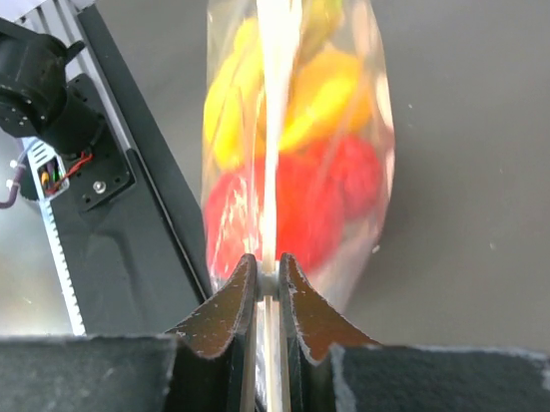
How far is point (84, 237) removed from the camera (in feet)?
1.379

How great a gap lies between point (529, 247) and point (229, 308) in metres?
0.289

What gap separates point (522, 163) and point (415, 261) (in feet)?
0.400

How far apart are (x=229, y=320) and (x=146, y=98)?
44.9cm

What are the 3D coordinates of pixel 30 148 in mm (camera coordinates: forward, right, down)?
(501, -313, -74)

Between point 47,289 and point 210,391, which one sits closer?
point 210,391

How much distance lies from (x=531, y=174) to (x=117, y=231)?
39.1 cm

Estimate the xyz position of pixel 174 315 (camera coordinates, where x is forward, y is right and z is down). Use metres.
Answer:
(0.360, -0.093, 0.101)

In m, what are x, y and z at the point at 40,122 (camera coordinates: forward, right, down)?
(0.384, -0.230, -0.082)

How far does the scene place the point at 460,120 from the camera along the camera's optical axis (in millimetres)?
348

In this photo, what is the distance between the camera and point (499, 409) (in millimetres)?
31

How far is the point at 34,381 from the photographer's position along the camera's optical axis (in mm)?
32

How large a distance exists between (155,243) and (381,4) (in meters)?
0.350

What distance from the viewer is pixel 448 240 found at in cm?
31.4

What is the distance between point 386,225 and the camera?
33.3 centimetres

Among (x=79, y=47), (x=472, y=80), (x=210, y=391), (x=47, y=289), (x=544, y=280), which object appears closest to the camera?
(x=210, y=391)

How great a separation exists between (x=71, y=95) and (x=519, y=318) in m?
0.467

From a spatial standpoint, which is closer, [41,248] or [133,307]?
[133,307]

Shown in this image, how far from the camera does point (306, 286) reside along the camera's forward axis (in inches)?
4.22

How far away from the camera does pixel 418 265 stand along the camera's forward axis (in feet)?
1.032

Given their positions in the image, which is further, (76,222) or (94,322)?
(76,222)

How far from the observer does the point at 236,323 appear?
0.272 ft

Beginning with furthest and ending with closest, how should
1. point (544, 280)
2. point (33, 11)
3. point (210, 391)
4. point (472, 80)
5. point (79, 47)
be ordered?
point (33, 11)
point (79, 47)
point (472, 80)
point (544, 280)
point (210, 391)
